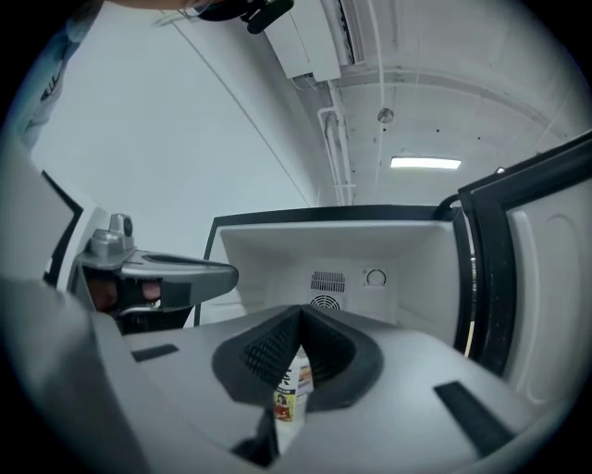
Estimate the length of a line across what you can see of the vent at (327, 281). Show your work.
Actual size ≈ 8.5 cm
Edge pixels: (312, 280), (344, 283)
Apparent size = √((344 - 312)² + (283 - 280)²) = 32 px
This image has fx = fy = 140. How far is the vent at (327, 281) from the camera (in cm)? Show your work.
Distance = focal length · actual size / apparent size = 140 · 8.5 / 32 = 37.2 cm
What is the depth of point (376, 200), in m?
3.61
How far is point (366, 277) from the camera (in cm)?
31.5
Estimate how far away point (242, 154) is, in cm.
87.9
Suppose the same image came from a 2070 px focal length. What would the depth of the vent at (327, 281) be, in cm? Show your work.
Distance = focal length · actual size / apparent size = 2070 · 8.5 / 32 = 549.8 cm
